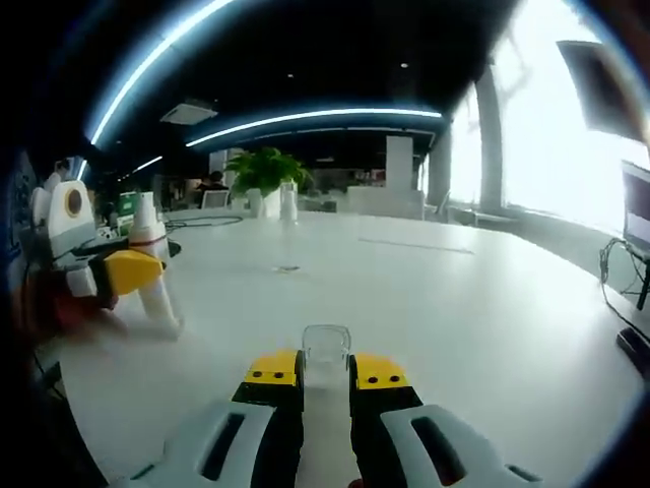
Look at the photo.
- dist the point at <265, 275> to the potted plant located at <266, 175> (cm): 63.3
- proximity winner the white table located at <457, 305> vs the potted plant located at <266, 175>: white table
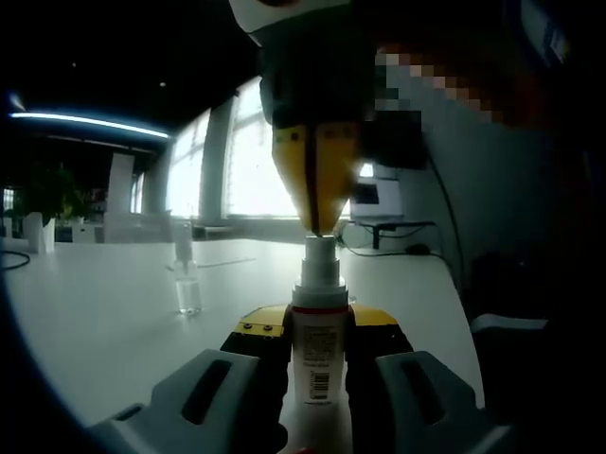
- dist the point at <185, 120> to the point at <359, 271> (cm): 391.4
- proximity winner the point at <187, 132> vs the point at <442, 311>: point at <442, 311>
